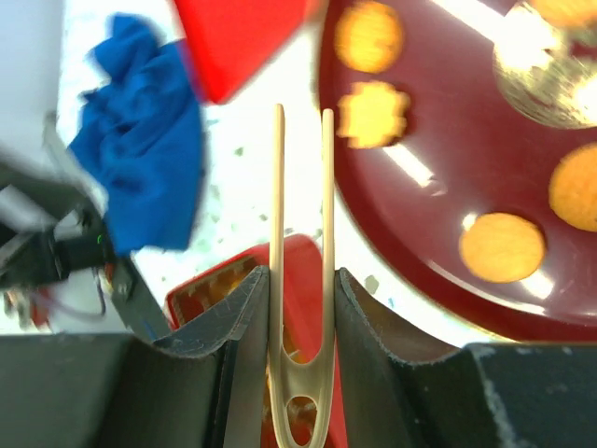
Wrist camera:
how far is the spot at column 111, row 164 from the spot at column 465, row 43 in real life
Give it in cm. 35.1 cm
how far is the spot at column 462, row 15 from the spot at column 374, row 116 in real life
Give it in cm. 7.3 cm
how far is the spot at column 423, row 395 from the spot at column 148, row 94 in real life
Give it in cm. 40.2 cm
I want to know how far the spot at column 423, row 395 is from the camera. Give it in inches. 1.8 in
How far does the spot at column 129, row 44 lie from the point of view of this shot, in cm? 38.5 cm
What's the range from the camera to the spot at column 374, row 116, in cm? 23.7 cm
